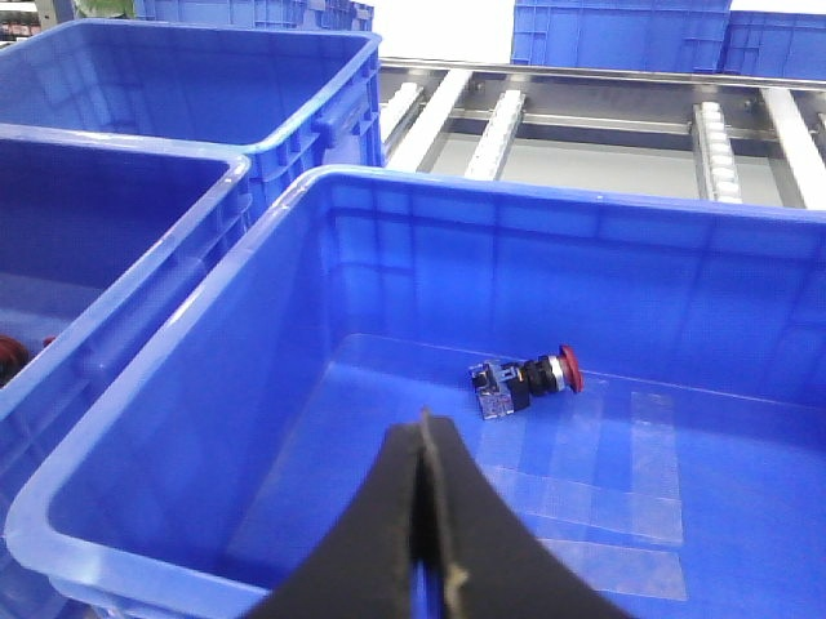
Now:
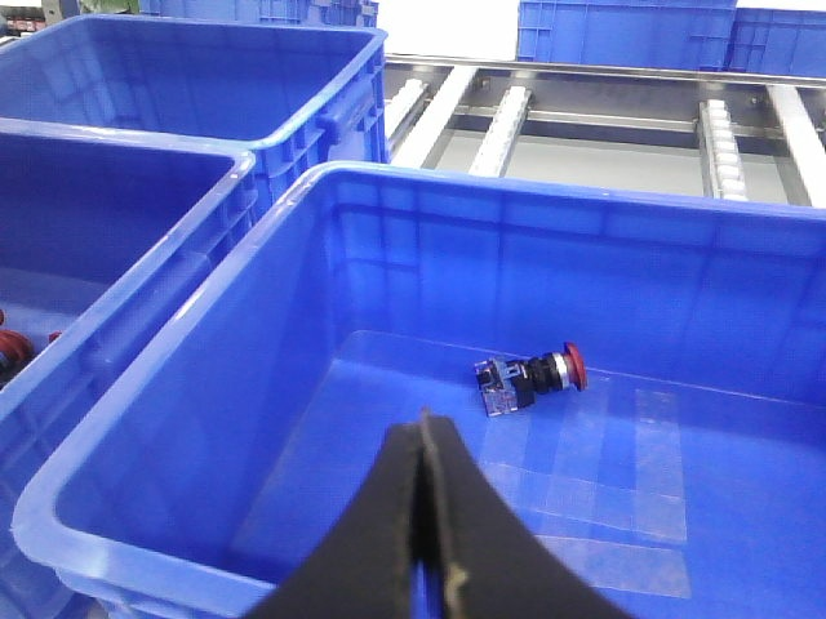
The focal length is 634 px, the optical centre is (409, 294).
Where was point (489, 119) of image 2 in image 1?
[485, 122]
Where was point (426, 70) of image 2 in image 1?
[421, 73]
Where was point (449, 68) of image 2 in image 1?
[445, 72]
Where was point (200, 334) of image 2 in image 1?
[195, 338]
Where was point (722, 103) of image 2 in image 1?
[716, 106]
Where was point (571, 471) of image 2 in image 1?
[567, 474]
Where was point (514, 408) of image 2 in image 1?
[510, 410]
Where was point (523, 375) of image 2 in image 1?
[518, 378]
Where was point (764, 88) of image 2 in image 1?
[759, 91]
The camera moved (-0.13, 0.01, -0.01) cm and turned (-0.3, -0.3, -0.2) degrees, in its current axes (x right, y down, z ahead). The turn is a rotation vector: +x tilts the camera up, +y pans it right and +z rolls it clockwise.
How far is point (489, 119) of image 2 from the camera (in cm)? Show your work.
In image 1: (485, 122)
Lens distortion: small
Without the rotation = (485, 122) rotated by (0.3, 0.3, 0.2) degrees = (489, 119)
Disparity in x = 489 - 489 = 0 px, too small to triangulate
Depth ≈ 105.5 cm
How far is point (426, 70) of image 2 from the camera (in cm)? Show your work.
In image 1: (421, 73)
Lens distortion: small
Without the rotation = (421, 73) rotated by (0.3, 0.3, 0.2) degrees = (425, 69)
Disparity in x = 425 - 426 = -1 px, too small to triangulate
Depth ≈ 108.8 cm
